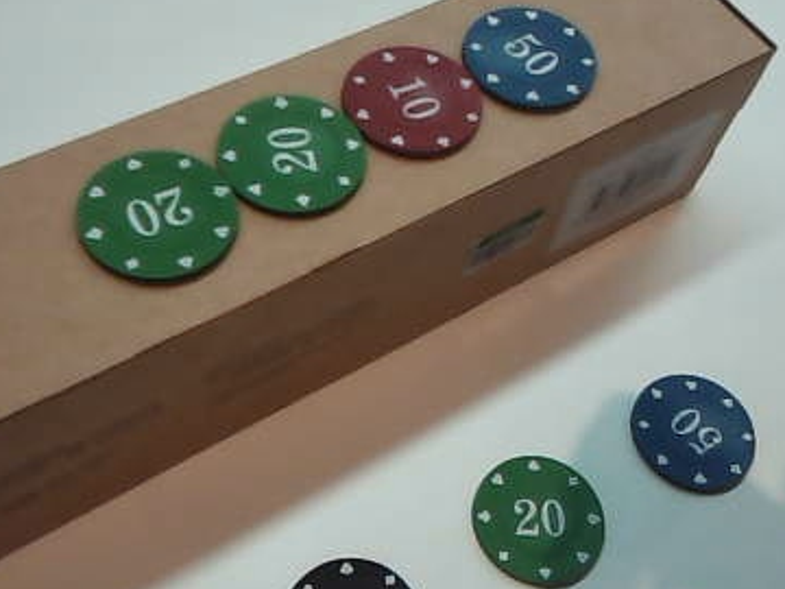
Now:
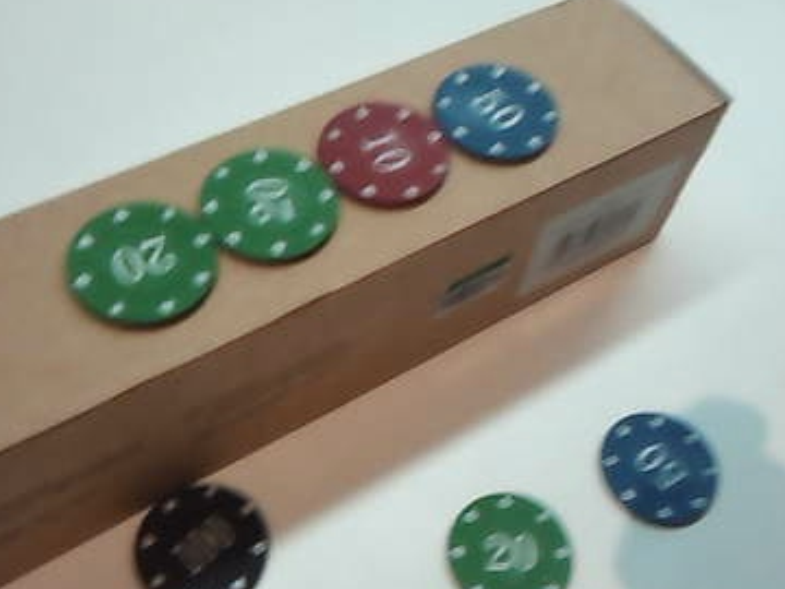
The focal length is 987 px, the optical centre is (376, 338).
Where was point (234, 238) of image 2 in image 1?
[255, 190]
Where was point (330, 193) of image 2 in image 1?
[356, 142]
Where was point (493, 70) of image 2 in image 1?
[526, 14]
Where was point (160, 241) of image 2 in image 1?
[175, 192]
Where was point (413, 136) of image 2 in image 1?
[442, 83]
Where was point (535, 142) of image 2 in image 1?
[571, 91]
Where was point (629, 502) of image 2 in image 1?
[662, 468]
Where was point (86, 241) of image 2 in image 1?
[96, 191]
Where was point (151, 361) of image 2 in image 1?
[170, 319]
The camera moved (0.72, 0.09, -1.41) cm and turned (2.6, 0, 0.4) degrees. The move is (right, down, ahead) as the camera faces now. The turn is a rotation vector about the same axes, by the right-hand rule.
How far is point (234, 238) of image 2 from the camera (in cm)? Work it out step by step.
Match in image 1: (255, 190)
Lens distortion: small
Corrected for the turn = (255, 190) rotated by (-2.6, 0, -0.4) degrees = (255, 236)
Shift in x = 255 - 234 = 21 px
Pixels from centre = 255 - 376 = -121 px
Depth = (focal length × move right - pixels from centre × move ahead) / shift = (987 × 0.72 - (-121) × (-1.41)) / 21 = (710.64 - 170.61) / 21 = 540.03 / 21 = 25.7 cm
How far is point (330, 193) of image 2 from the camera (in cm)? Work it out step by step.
Match in image 1: (356, 142)
Lens distortion: small
Corrected for the turn = (356, 142) rotated by (-2.6, 0, -0.4) degrees = (355, 188)
Shift in x = 355 - 330 = 25 px
Pixels from centre = 355 - 376 = -21 px
Depth = (focal length × move right - pixels from centre × move ahead) / shift = (987 × 0.72 - (-21) × (-1.41)) / 25 = (710.64 - 29.61) / 25 = 681.03 / 25 = 27.2 cm
